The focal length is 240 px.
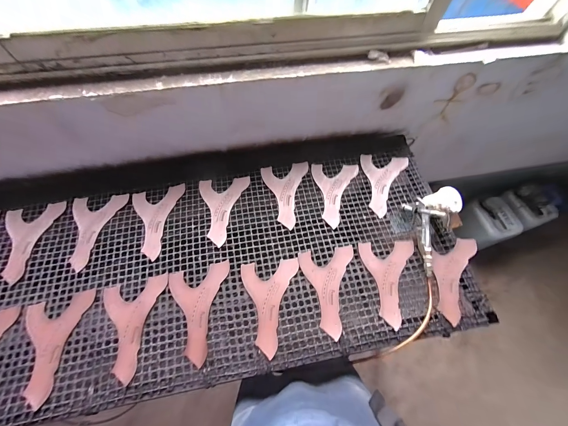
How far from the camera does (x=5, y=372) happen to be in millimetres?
524

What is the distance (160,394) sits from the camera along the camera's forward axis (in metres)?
0.509

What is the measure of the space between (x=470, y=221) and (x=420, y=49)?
1030 millimetres

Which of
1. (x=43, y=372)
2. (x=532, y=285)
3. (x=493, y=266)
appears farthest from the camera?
(x=493, y=266)

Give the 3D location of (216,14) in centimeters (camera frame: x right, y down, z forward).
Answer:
(-14.6, -42.9, 51.5)

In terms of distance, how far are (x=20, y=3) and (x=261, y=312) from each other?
2.613ft

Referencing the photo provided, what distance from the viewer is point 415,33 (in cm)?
60.0

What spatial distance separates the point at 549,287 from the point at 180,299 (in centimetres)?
185.8

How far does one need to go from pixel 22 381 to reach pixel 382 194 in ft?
3.231

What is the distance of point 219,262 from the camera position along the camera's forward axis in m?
0.625

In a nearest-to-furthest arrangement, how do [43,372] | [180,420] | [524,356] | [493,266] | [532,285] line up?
1. [43,372]
2. [180,420]
3. [524,356]
4. [532,285]
5. [493,266]

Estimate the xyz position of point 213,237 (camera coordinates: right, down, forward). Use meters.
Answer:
(-0.194, 0.068, 0.653)

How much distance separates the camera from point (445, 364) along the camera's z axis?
1.238m

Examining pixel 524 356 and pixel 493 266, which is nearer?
pixel 524 356

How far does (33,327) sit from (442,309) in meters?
0.983

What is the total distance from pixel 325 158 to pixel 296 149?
101mm

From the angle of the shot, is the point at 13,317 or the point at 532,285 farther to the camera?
the point at 532,285

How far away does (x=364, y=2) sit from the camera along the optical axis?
526mm

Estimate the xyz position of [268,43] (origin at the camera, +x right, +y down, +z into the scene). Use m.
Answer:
(-0.036, -0.396, 0.556)

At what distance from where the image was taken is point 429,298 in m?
0.597

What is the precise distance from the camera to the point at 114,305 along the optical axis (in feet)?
1.910

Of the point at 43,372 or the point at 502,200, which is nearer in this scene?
the point at 43,372

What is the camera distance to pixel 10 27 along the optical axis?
47.6 centimetres
